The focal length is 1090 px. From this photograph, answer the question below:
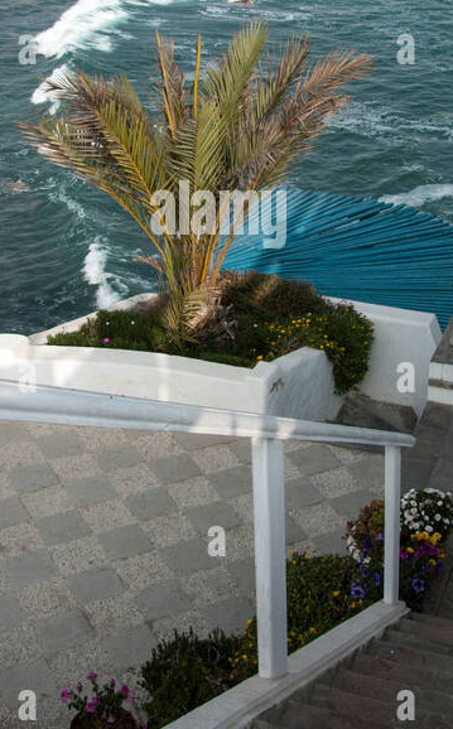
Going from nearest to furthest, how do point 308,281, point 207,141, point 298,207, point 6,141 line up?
point 207,141 < point 308,281 < point 298,207 < point 6,141

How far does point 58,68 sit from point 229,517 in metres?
24.0

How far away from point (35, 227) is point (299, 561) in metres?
16.6

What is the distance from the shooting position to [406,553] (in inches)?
276

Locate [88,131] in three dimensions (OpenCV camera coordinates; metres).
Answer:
(-1.25, -2.12, 9.75)

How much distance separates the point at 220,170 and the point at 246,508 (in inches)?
137

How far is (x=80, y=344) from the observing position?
987 centimetres

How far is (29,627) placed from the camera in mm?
6634

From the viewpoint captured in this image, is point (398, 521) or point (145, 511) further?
point (145, 511)

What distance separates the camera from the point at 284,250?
14.8 meters

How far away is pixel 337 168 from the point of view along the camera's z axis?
84.2ft

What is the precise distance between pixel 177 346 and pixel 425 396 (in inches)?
94.8

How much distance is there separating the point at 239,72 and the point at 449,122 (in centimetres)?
2027

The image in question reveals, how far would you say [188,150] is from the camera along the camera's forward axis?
9589 mm

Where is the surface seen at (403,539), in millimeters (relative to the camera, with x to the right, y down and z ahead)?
(1139, 1115, 7160)

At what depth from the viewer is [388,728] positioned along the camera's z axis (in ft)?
16.4

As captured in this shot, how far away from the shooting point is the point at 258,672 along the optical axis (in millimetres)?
5343

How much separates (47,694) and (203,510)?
196cm

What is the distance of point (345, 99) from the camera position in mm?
10284

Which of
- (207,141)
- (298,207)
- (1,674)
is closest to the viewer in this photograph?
(1,674)

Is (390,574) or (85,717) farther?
(390,574)

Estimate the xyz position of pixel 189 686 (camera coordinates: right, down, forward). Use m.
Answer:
(-0.18, 1.58, 5.54)
